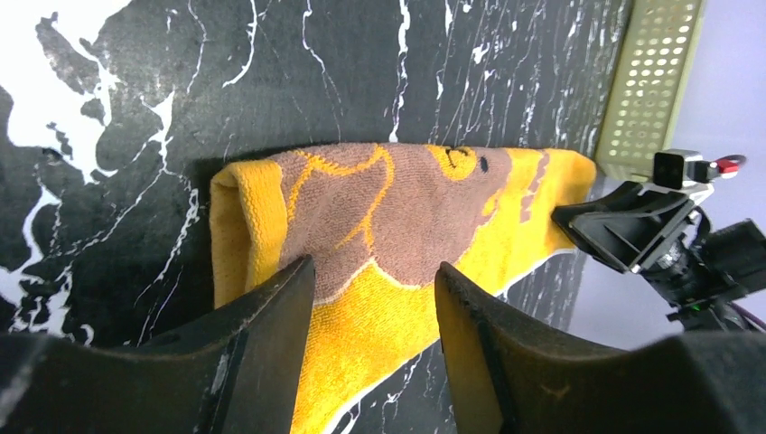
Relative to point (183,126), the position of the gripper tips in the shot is lower.
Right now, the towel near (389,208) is 0.034 metres from the gripper tips.
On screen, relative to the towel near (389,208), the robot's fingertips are lower.
